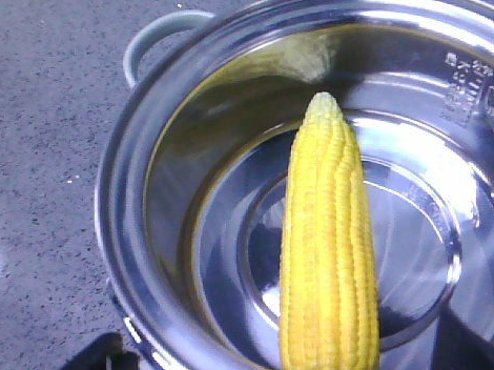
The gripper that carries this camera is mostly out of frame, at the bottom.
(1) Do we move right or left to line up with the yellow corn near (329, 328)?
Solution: right
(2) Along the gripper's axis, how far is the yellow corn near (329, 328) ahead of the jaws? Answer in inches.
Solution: ~3.5 in
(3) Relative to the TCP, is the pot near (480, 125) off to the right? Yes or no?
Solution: yes
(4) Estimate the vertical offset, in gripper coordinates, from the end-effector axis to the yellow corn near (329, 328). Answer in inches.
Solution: down 1.8 in
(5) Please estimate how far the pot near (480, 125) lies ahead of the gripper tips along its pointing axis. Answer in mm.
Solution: ~197 mm
